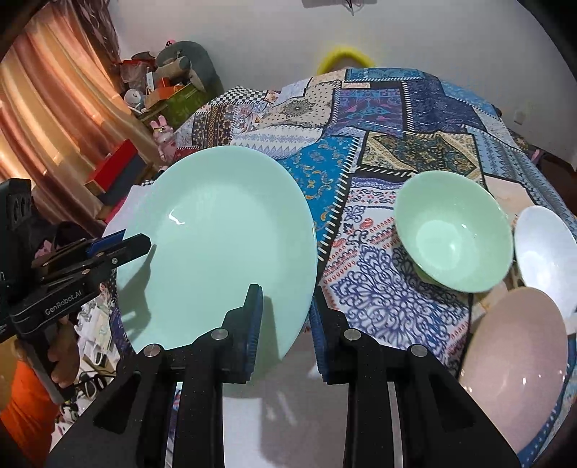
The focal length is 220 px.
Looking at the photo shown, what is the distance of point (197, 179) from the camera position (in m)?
0.17

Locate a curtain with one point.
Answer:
(47, 119)

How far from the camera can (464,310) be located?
0.502 ft

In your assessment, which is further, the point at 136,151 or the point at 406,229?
the point at 136,151

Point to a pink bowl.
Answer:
(515, 364)

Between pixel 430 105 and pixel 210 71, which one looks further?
pixel 210 71

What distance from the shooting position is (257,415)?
159mm

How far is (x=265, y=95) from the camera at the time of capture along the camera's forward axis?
743mm

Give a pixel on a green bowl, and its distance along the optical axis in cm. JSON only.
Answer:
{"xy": [454, 230], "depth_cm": 20.2}

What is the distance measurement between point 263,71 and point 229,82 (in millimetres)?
297

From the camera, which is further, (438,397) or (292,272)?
(292,272)

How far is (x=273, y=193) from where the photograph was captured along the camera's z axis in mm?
137

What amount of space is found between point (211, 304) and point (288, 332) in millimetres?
63

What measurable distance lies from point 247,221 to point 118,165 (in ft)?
3.23

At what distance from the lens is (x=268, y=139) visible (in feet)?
1.64

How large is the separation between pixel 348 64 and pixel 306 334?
1424mm

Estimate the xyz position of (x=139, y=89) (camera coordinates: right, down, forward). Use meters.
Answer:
(-1.131, -1.182, 1.180)

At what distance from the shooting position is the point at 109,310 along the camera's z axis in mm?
530

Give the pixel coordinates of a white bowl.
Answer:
(548, 245)

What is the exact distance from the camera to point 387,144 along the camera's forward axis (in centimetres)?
33.0

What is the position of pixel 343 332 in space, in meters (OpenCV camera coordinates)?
(0.023, 0.035, 0.077)
